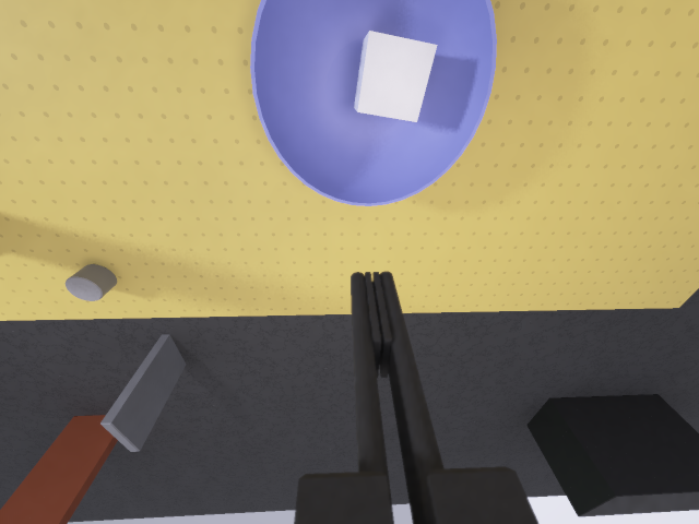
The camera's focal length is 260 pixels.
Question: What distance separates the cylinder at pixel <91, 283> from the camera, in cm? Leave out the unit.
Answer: 33.1

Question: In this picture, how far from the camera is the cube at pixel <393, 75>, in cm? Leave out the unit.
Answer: 20.1

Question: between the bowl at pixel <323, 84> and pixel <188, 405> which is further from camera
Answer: pixel <188, 405>

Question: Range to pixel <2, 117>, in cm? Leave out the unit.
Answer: 25.3

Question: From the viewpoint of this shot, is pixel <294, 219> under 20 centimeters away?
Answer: no

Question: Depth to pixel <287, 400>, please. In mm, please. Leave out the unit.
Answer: 1811

